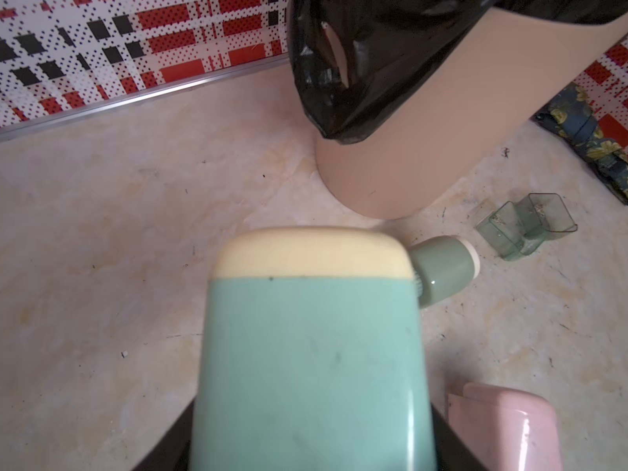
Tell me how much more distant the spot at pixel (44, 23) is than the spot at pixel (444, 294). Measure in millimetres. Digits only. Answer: 58
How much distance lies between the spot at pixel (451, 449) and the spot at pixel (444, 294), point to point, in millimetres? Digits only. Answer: 217
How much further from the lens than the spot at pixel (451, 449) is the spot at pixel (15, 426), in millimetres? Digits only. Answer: 176
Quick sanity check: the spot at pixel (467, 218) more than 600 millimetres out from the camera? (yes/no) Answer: no
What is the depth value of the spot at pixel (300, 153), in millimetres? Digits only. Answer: 389
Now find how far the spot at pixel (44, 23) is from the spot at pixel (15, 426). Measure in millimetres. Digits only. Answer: 418
